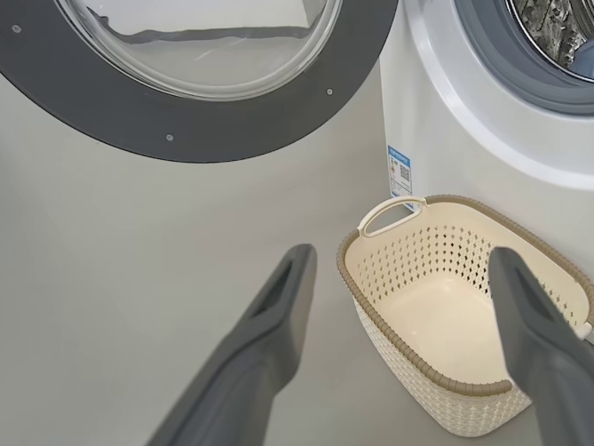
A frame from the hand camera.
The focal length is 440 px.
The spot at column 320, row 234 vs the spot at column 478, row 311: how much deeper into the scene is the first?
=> Approximately 18.4cm.
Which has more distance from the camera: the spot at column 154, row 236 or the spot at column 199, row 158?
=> The spot at column 154, row 236.
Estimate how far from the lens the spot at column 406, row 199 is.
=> Approximately 55.9cm.
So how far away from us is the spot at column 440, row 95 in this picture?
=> Approximately 53.0cm.
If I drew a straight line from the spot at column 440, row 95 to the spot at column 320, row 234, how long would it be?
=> Approximately 32.5cm.
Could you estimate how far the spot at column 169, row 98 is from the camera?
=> Approximately 49.0cm.
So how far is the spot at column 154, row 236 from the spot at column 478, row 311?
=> Approximately 56.5cm.
